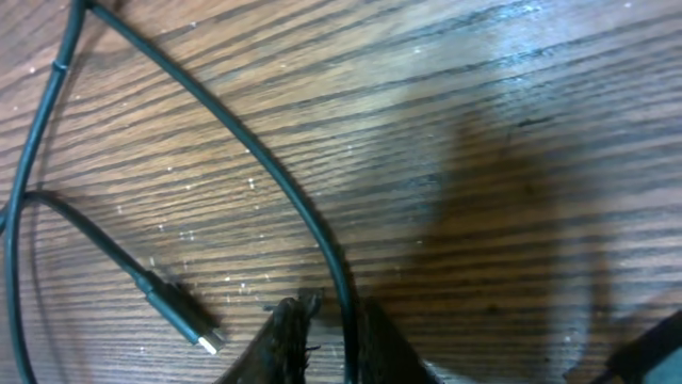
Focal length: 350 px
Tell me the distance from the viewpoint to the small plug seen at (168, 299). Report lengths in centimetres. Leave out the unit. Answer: 11.2
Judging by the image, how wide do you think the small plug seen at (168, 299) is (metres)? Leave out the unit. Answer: 0.012
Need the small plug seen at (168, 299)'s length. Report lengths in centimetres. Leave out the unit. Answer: 3.5
